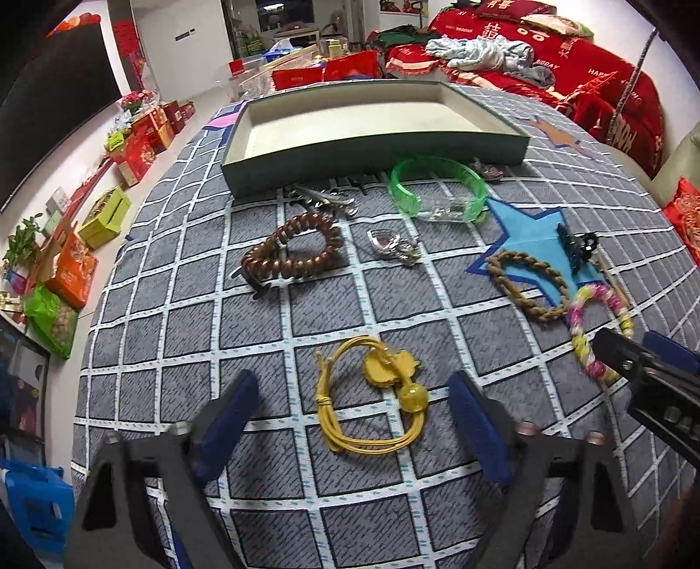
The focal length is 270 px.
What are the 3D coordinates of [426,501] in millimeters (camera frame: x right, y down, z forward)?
(31, 86, 88)

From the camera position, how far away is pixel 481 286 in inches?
5.67

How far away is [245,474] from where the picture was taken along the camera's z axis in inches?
3.86

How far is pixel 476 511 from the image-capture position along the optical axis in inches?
3.24

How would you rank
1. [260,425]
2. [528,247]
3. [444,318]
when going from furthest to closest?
[528,247] → [444,318] → [260,425]

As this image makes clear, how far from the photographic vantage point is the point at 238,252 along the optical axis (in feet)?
0.55

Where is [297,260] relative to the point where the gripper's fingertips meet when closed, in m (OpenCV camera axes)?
(-0.031, -0.057, 0.017)

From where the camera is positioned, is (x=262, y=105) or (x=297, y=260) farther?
(x=262, y=105)

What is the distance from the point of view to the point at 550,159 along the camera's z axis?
9.18 inches

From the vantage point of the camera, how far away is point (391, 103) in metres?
0.30

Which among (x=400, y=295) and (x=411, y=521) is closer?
(x=411, y=521)

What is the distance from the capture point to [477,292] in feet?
0.47

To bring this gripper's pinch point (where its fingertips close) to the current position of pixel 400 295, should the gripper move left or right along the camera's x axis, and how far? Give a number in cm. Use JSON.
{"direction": "right", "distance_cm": 2.5}

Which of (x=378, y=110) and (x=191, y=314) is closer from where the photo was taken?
(x=191, y=314)

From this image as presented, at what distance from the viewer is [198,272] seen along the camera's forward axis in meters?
0.16

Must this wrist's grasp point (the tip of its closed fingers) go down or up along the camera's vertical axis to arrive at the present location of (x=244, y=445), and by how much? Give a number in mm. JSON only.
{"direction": "down", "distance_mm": 33}

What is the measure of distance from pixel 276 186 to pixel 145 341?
151 millimetres

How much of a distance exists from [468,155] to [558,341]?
0.17 meters

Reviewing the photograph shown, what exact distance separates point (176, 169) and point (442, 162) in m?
0.31

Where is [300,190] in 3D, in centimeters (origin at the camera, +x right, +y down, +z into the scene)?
(-4.1, -8.5, 19.6)

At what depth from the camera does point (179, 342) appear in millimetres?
135

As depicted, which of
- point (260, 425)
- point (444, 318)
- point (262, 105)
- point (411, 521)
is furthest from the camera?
point (262, 105)

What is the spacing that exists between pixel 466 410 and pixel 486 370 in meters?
0.04

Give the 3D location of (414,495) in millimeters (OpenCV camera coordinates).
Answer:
(26, 83, 90)

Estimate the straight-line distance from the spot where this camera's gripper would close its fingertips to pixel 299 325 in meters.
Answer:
0.04

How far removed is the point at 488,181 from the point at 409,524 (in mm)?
248

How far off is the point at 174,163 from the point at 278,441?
35.6 centimetres
